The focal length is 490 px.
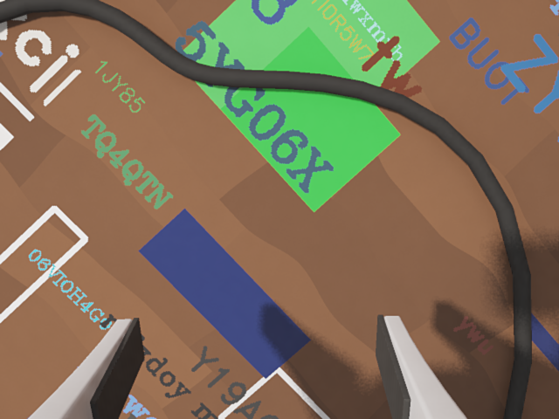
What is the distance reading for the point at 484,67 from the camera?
0.191 meters

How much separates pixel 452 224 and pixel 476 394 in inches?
3.02

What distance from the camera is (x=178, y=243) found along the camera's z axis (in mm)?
197

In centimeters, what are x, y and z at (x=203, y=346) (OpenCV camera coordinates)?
(-3.2, 5.7, 20.4)

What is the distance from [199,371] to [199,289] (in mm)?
36

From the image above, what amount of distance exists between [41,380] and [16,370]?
0.036ft

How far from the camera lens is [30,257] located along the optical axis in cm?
19.6

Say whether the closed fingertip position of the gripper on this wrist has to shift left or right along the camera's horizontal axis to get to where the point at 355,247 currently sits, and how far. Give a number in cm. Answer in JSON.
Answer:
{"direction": "right", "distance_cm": 3.7}

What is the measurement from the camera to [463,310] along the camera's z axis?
0.676 ft

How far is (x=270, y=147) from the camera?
193 mm

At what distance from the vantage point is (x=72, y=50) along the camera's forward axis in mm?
185

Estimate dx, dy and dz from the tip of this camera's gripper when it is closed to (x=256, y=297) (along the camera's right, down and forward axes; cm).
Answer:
(-0.4, 0.2, 7.1)

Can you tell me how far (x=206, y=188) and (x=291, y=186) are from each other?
3.4 centimetres

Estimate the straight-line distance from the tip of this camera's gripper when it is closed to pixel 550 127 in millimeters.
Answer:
147

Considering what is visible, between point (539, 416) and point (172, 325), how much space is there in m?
0.165

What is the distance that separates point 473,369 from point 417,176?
8.8 cm

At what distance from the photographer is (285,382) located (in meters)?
0.208

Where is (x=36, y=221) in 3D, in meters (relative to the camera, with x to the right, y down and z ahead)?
(-0.097, 0.005, 0.194)

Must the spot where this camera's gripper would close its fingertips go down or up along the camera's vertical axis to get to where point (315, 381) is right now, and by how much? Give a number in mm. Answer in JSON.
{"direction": "down", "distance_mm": 40}

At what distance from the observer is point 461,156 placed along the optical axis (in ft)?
0.628

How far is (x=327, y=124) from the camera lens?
192 millimetres

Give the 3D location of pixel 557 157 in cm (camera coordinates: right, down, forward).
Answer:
(11.2, -2.1, 19.8)
